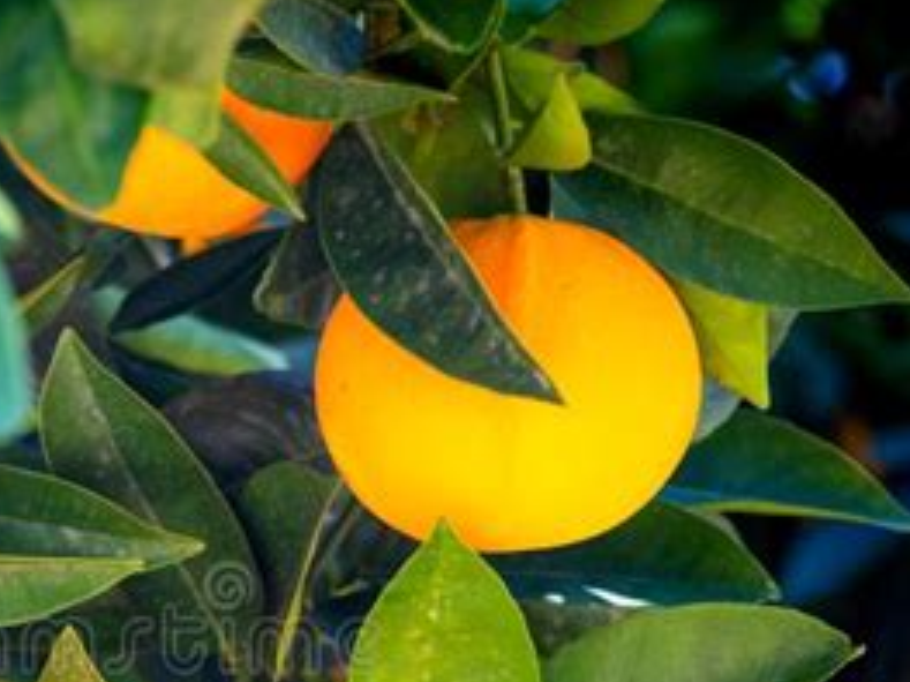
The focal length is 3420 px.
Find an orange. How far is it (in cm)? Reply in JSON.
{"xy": [510, 434], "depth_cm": 70.9}
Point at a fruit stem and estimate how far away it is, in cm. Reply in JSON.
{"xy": [506, 129], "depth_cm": 75.4}
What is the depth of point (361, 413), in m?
0.731
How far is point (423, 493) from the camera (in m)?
0.728
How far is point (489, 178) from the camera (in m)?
0.771
